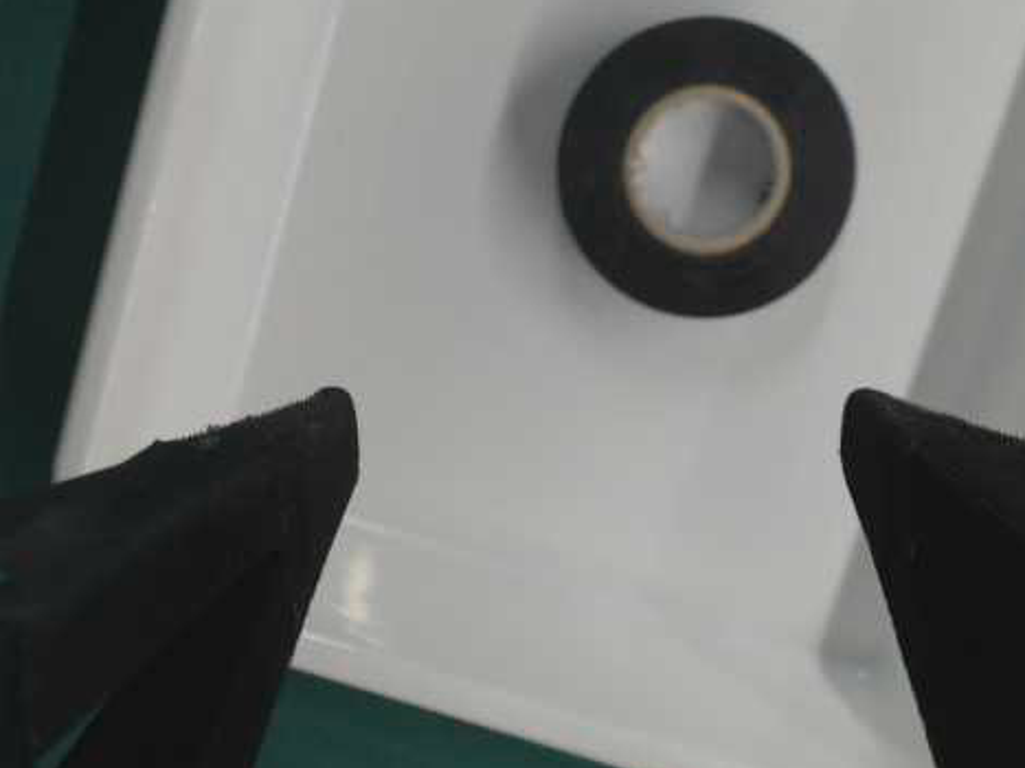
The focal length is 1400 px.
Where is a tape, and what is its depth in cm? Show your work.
Pixel: (710, 134)
Edges: (558, 166), (854, 166)
Size in the image = 854 - 558 = 296 px
True size: about 6.5 cm
Distance from the camera = focal length * true size / size in the image = 1400 * 6.5 / 296 = 30.7 cm
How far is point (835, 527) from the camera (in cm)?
34.0
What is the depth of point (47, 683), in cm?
8.9
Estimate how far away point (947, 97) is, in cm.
32.1
